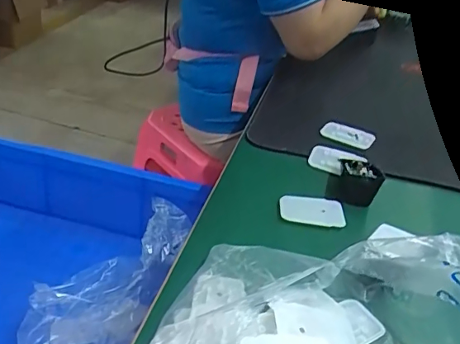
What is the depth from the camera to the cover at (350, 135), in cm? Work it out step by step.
Edges: (322, 127), (373, 143)
True span parallel to the image plane ≈ 7.7 cm
Span in pixels = √((373 − 322)² + (143 − 127)²) = 53 px
Focal length ≈ 470 px
Depth = focal length × true span / span in pixels = 470 × 7.7 / 53 = 68.3 cm
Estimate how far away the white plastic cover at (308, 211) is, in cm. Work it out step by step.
Edges: (279, 208), (344, 214)
True span parallel to the image plane ≈ 7.3 cm
Span in pixels = √((344 − 279)² + (214 − 208)²) = 65 px
Depth = focal length × true span / span in pixels = 470 × 7.3 / 65 = 52.8 cm
